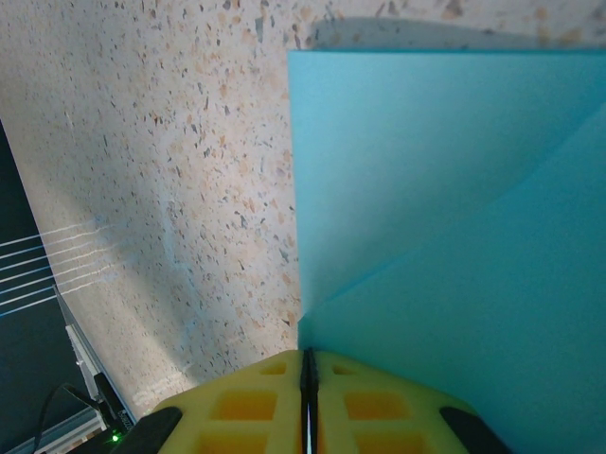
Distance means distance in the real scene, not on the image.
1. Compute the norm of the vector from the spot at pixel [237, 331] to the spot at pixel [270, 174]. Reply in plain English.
Estimated: 0.064 metres.
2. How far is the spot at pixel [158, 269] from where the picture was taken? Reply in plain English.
Its depth is about 0.168 metres.
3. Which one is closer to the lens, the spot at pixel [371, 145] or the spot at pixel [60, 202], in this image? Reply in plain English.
the spot at pixel [371, 145]
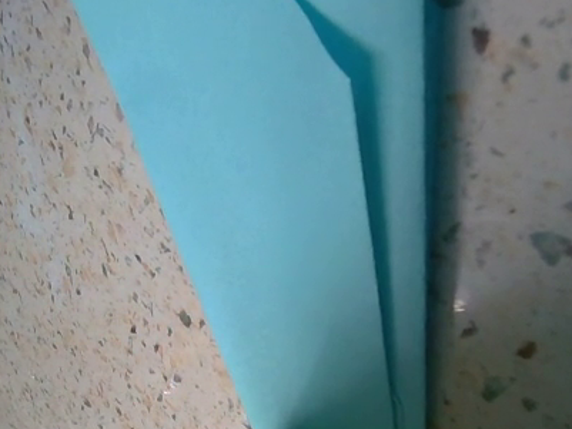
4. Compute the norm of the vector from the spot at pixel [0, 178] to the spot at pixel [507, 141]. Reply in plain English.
Estimated: 0.149 metres.
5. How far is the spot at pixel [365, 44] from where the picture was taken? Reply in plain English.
Its depth is about 0.061 metres.
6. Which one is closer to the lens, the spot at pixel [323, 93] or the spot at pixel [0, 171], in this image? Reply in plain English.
the spot at pixel [323, 93]
